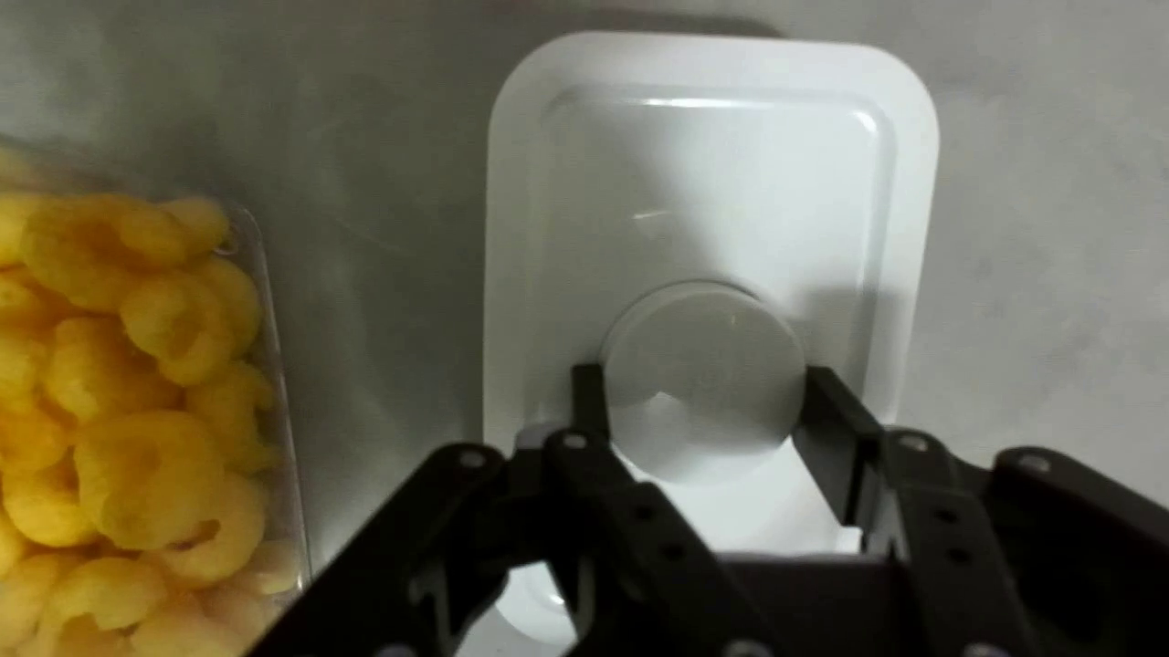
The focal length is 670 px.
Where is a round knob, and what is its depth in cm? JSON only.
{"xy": [704, 375], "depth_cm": 16.4}
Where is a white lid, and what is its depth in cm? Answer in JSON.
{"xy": [712, 201], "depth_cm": 16.3}
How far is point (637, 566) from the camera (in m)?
0.09
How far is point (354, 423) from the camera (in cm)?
21.8
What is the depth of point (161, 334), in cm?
16.5
